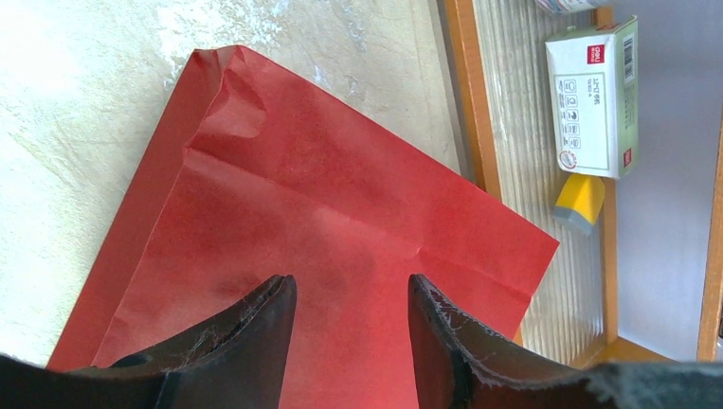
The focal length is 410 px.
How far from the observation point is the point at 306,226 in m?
0.174

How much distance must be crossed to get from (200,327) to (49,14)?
16.4 centimetres

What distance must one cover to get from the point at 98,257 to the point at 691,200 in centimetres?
46.9

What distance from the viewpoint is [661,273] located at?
42.6 centimetres

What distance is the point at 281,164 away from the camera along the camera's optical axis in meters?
0.160

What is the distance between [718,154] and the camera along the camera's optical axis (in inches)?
8.22

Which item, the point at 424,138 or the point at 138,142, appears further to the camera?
the point at 424,138

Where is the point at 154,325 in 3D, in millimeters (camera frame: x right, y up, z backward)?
(-77, -45, -152)

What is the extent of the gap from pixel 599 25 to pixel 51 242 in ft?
1.218

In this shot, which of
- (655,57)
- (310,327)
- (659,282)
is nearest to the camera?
(310,327)

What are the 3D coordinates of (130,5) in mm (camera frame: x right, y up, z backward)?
(-105, 91, -188)

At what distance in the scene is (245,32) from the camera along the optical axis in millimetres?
217

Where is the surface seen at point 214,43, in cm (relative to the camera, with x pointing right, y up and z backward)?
(-7.5, 8.2, -21.0)

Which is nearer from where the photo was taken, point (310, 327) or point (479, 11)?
point (310, 327)

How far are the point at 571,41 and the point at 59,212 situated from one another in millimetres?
338

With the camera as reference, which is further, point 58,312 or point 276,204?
point 58,312

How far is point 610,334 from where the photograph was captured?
1.636 ft

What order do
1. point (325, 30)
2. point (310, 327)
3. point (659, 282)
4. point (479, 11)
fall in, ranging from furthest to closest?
1. point (659, 282)
2. point (479, 11)
3. point (325, 30)
4. point (310, 327)

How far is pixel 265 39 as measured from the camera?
8.80 inches

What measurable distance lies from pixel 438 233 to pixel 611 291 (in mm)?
379

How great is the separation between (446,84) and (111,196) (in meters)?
0.224

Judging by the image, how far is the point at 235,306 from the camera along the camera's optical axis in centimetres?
10.6

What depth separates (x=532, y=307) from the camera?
1.359ft
